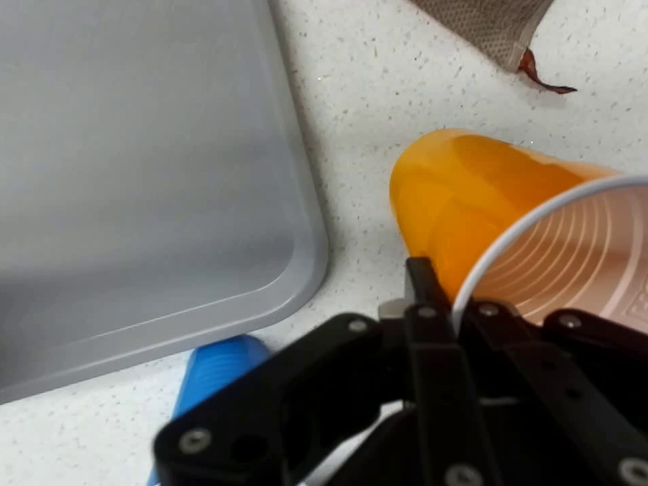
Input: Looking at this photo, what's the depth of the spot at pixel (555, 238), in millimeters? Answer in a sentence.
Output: The spot at pixel (555, 238) appears at a camera distance of 201 mm.
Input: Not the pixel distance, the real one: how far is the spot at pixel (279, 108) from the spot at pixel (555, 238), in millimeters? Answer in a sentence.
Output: The segment joining the spot at pixel (279, 108) and the spot at pixel (555, 238) has a length of 152 mm.
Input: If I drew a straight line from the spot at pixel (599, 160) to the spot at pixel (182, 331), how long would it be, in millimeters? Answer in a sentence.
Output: Going straight from the spot at pixel (599, 160) to the spot at pixel (182, 331) covers 300 mm.
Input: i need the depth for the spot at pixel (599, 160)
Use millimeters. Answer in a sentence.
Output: Along the camera's viewing axis, the spot at pixel (599, 160) is 328 mm out.
